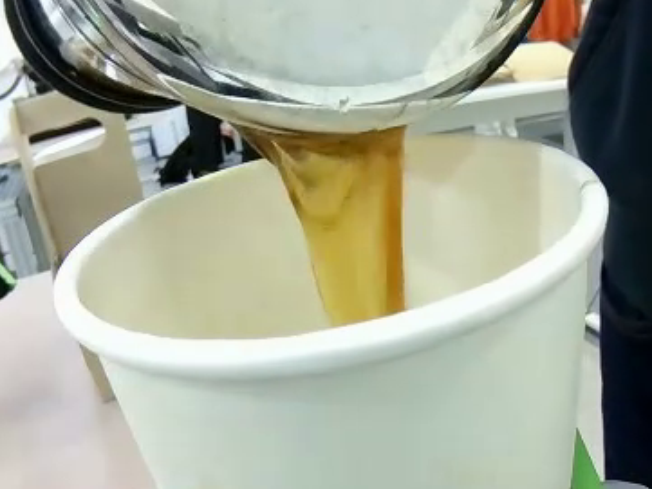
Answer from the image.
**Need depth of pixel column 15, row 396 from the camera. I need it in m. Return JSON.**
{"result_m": 0.490}

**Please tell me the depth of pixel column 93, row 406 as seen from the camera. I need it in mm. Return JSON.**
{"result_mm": 462}

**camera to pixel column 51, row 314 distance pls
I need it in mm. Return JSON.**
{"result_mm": 643}

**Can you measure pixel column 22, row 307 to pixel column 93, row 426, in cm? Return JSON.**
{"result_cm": 29.4}

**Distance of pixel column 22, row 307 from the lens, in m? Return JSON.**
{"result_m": 0.670}

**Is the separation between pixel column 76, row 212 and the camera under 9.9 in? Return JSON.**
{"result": false}

